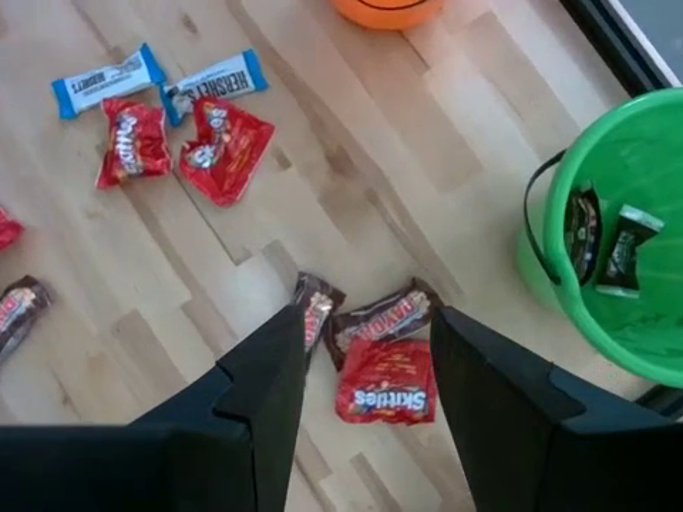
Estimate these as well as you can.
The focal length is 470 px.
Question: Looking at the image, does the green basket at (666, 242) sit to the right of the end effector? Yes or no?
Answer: yes

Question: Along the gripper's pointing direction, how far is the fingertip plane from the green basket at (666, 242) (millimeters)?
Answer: Close to 243 mm.

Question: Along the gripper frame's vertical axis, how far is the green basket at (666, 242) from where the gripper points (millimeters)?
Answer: Move 62 mm down.

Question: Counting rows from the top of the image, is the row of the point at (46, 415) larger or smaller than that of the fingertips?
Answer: The row number is larger for the point at (46, 415).

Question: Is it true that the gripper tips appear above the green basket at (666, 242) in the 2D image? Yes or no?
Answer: No.

